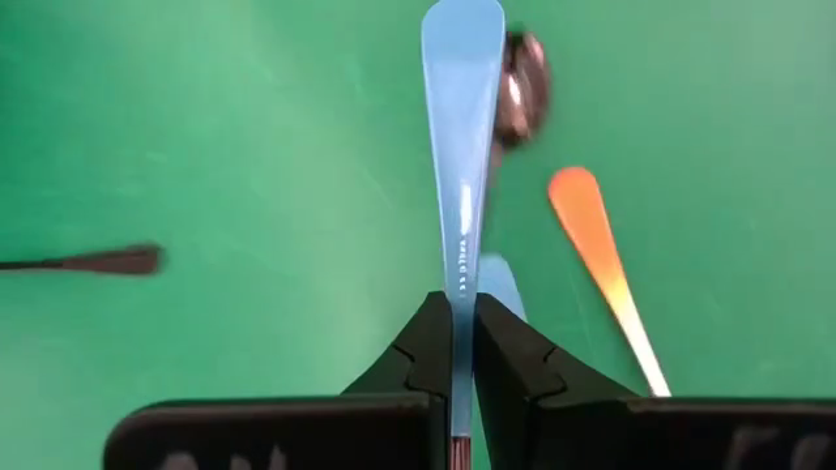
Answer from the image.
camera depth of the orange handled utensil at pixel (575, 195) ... 191 millimetres.
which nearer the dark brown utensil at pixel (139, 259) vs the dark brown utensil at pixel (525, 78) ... The dark brown utensil at pixel (525, 78).
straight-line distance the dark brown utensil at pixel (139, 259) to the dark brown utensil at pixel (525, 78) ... 210 millimetres.
